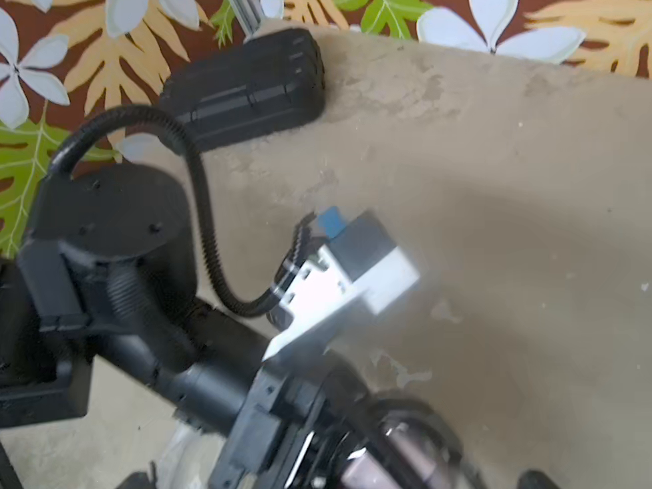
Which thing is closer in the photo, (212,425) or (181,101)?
(212,425)

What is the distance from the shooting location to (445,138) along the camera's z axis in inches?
20.88

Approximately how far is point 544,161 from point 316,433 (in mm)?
377

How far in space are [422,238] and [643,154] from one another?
0.225m

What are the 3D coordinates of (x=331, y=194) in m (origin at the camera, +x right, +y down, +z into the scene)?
(0.008, -0.057, 0.547)

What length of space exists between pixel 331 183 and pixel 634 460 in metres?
0.385

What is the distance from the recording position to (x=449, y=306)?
42.1 centimetres

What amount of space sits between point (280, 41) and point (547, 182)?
40.1 centimetres

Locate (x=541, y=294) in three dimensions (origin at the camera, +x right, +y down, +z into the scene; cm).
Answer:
(19.2, 4.2, 39.7)

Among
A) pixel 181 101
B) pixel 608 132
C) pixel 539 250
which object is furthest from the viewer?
pixel 181 101

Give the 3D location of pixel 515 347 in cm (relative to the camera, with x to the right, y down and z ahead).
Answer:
(16.2, 8.1, 38.2)

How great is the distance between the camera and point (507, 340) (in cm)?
38.7

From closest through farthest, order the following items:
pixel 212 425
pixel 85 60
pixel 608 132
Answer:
pixel 212 425 → pixel 608 132 → pixel 85 60

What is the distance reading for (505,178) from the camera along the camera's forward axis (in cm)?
47.4

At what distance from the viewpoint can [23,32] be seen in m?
0.616

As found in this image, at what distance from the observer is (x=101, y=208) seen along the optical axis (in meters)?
0.202

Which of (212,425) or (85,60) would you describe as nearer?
(212,425)

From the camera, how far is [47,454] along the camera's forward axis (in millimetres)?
495

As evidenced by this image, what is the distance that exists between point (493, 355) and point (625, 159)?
23.1 centimetres

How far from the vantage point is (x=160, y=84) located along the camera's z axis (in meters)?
0.790

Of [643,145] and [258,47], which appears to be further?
[258,47]

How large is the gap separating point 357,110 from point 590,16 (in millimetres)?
283

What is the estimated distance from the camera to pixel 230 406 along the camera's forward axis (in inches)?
9.19
